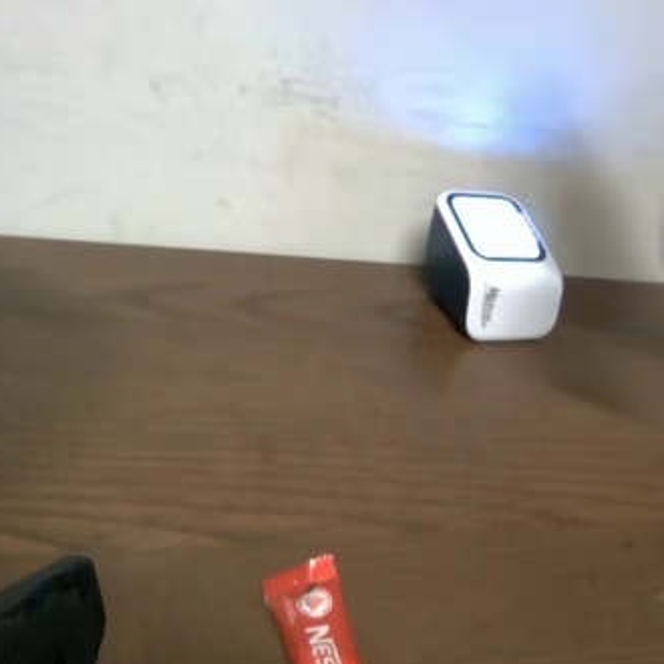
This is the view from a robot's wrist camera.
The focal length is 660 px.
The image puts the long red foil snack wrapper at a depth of 28.6 cm.
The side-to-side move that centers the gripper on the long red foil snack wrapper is 4.8 cm left.
